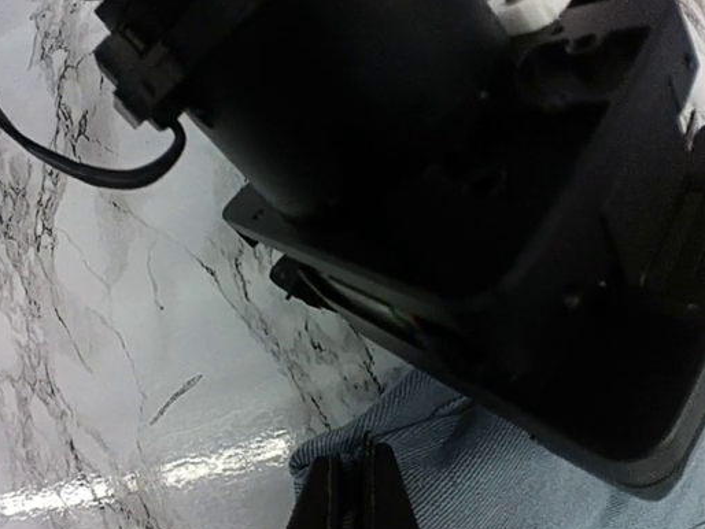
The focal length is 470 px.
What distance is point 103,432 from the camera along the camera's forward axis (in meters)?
0.160

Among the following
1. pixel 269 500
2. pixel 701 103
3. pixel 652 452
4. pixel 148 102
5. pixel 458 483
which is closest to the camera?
pixel 652 452

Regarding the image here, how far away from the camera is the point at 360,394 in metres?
0.171

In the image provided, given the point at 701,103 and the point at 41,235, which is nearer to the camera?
the point at 41,235

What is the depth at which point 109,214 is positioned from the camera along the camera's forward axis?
0.596 feet

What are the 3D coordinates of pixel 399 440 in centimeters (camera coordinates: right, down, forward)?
(1.5, 5.3, 13.6)

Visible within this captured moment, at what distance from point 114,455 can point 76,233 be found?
0.094m

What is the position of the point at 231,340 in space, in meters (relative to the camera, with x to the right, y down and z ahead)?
(-0.045, 0.029, 0.173)

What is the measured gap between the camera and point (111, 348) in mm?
168

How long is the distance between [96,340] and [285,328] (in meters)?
0.078

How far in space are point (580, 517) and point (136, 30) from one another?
19.1 cm

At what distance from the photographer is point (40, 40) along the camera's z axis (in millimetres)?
204

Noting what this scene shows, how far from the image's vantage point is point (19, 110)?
0.630ft

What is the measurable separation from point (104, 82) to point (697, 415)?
0.248 metres

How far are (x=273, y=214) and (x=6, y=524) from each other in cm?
18.6

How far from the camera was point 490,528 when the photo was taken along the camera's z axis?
5.46 inches

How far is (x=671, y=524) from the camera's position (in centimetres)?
14.6

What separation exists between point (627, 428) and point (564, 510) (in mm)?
123

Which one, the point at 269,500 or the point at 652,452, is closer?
the point at 652,452

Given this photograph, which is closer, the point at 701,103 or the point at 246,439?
the point at 246,439

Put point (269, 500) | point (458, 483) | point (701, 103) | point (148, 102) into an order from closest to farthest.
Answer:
point (148, 102) < point (458, 483) < point (269, 500) < point (701, 103)

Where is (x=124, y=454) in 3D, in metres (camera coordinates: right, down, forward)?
(-0.087, 0.075, 0.159)

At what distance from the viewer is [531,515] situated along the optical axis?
0.461 ft
